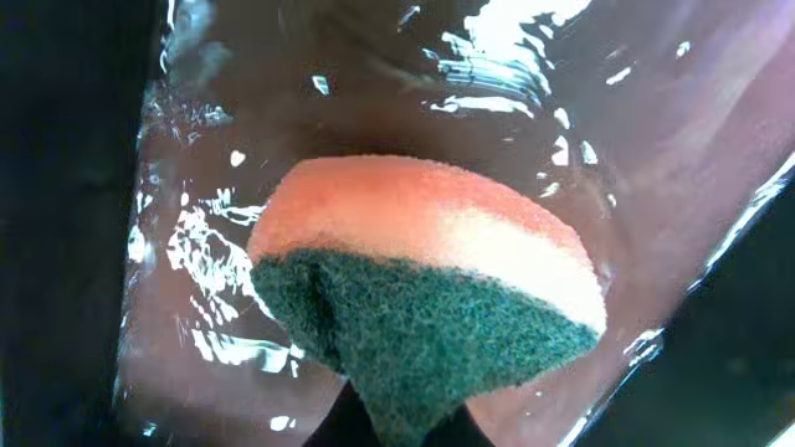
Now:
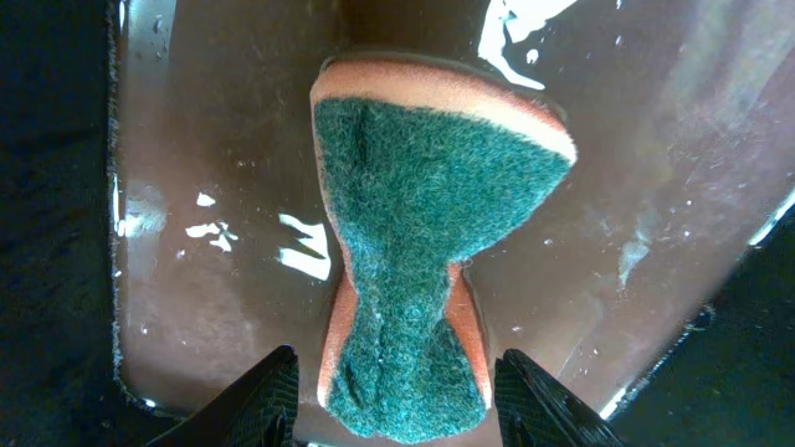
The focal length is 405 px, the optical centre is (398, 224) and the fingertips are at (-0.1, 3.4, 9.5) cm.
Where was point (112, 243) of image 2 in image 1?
[124, 289]
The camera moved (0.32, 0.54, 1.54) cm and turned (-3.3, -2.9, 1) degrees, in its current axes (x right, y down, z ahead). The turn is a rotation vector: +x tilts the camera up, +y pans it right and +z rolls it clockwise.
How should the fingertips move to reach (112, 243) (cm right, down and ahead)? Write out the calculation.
In image 1: (124, 289)
Lens distortion: small
Corrected for the turn = (124, 289) rotated by (3.3, 2.9, -1) degrees = (156, 268)
Disparity in x = 156 - 112 = 44 px
Pixels from centre = 156 - 398 = -242 px
Depth = (focal length * move right - pixels from centre * move ahead) / disparity = (405 * 0.32 - (-242) * 1.54) / 44 = (129.6 - (-372.68)) / 44 = 502.28 / 44 = 11.4 cm
Right of the camera ~ -8.2 cm
Down from the camera ~ 0.6 cm
From the fingertips = (right, down, depth) - fingertips = (-8.2, 0.6, 11.4) - (-0.1, 3.4, 9.5) = (-8.1, -2.8, 1.9) cm
Between the fingers? no
